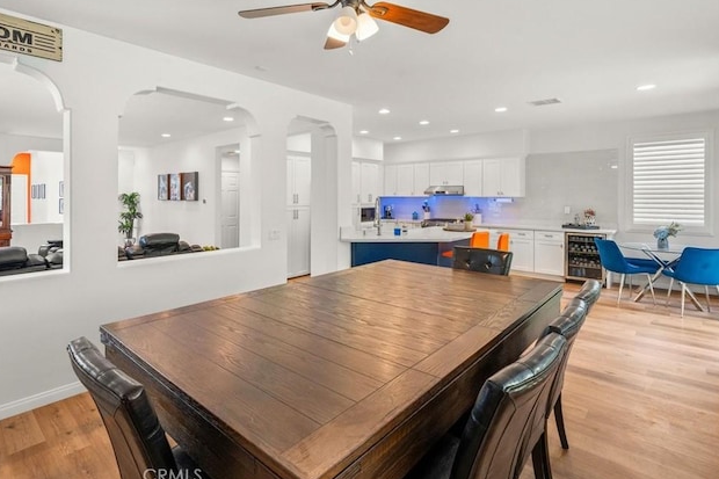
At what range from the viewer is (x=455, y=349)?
4.60ft

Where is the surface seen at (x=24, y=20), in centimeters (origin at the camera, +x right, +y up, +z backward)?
(-215, 141, -249)

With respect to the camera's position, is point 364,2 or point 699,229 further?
point 699,229

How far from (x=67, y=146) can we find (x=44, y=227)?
6.70 m

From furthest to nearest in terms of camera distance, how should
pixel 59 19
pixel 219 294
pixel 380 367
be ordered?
pixel 219 294 > pixel 59 19 > pixel 380 367

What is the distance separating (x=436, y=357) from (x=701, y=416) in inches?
94.7

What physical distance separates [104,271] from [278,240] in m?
1.65

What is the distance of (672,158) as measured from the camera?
19.0 ft

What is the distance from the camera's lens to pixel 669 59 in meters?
3.40

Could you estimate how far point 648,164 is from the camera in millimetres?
5983

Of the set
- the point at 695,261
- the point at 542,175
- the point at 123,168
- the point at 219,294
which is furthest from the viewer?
the point at 123,168

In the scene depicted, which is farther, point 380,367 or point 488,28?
point 488,28

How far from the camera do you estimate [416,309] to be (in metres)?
1.94

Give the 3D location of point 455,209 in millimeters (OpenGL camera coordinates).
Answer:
(1978, 622, -8079)

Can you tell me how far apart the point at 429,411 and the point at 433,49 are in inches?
114

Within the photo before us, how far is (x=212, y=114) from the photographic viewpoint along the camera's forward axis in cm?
541

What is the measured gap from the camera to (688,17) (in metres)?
2.64

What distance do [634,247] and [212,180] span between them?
21.7 ft

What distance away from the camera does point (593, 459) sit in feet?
6.97

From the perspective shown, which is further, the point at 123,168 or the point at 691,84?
the point at 123,168

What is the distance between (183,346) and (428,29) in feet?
6.23

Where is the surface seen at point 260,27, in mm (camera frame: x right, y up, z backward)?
(-703, 1505, -2759)

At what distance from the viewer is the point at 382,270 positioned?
115 inches
